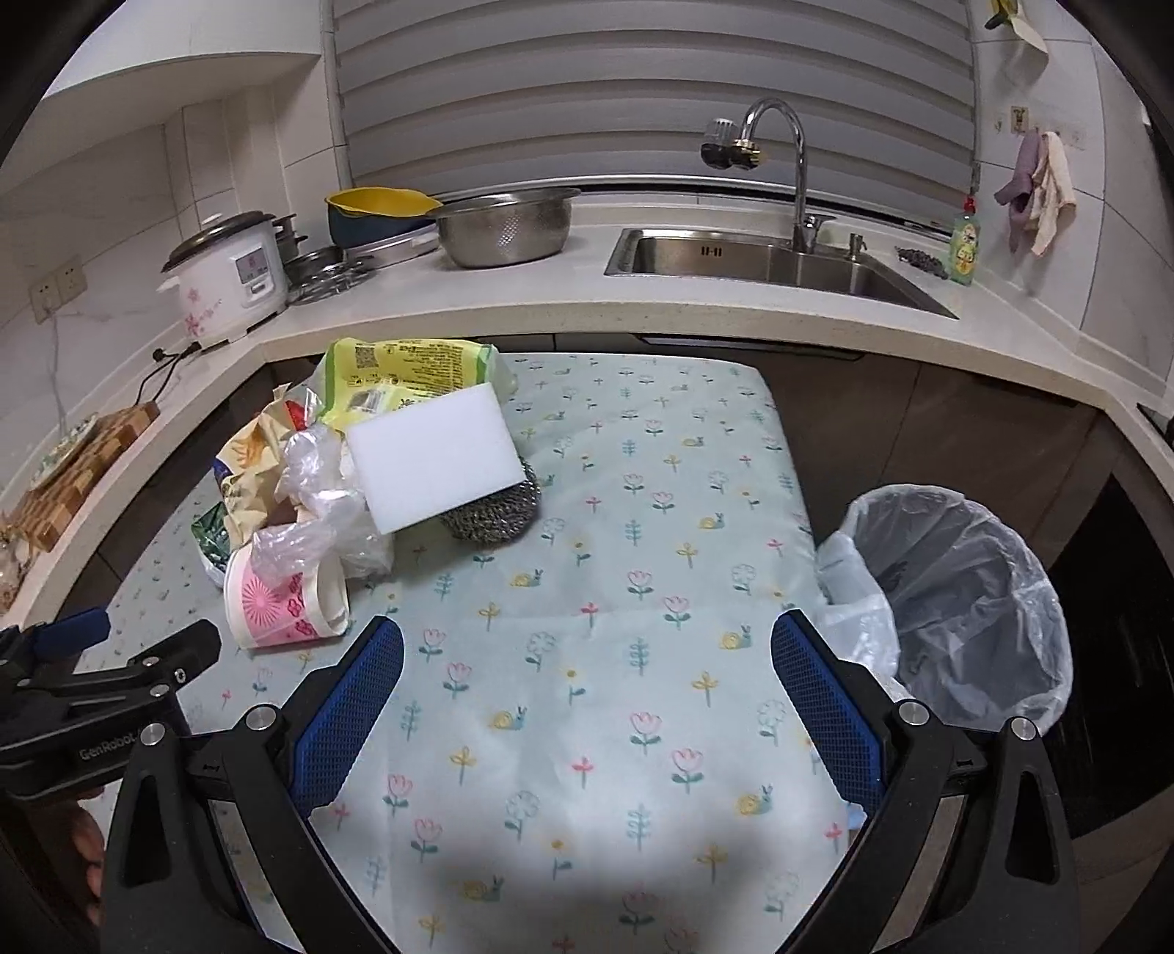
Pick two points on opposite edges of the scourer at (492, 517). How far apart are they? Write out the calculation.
Actual span: about 6.8 cm
Opposite edges: (461, 540), (537, 485)
Span in pixels = sqrt((537 - 461)^2 + (540 - 485)^2) = 94 px
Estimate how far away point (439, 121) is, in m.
0.80
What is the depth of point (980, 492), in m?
0.61
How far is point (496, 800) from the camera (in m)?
0.19
